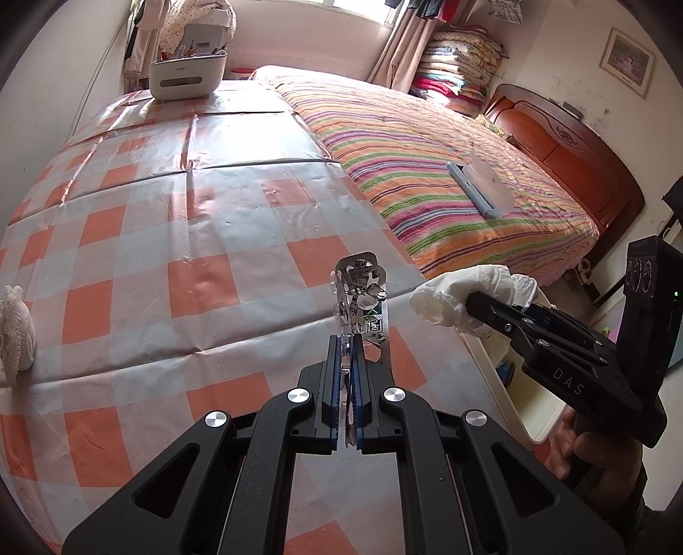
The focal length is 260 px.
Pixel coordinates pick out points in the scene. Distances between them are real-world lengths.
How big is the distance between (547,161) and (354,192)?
7.075 ft

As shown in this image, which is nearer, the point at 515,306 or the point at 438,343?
the point at 515,306

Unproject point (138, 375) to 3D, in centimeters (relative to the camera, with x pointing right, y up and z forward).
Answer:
(-13.9, -6.5, 13.1)

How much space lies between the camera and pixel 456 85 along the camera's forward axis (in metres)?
1.77

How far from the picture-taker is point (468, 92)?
5.929 feet

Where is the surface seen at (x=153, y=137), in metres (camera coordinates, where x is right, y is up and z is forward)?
(-0.328, 0.248, 0.315)

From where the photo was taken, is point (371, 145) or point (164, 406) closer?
point (164, 406)

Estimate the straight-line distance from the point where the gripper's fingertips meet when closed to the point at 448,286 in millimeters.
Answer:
88

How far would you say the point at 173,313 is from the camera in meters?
0.17

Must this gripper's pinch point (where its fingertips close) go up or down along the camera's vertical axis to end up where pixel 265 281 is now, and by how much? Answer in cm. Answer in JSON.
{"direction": "up", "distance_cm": 3.4}

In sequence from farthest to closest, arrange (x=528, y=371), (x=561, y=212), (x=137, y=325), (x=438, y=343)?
(x=561, y=212) > (x=438, y=343) > (x=137, y=325) > (x=528, y=371)

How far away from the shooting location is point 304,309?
0.20 m

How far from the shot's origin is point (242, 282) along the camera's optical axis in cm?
20.4

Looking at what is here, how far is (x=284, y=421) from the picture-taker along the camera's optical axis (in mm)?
66

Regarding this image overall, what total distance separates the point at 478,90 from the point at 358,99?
6.944ft

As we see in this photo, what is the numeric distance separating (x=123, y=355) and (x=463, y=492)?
208 millimetres

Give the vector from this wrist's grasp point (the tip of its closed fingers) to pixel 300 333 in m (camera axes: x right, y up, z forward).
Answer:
(-0.031, -0.004, 0.061)

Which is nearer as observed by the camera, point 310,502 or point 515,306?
point 310,502

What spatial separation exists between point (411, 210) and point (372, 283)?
0.25m

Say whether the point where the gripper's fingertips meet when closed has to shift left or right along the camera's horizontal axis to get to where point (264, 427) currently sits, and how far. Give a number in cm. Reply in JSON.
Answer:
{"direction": "left", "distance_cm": 2.2}

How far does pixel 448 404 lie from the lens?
18.3 cm

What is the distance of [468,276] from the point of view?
0.17 m

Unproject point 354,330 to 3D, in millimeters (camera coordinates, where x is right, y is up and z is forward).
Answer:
(6, -26, 138)

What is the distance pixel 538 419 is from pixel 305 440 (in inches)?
12.65

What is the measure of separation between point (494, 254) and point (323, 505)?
0.42 metres

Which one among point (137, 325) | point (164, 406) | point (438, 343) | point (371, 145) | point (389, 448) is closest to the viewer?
point (389, 448)

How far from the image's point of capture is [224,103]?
465 mm
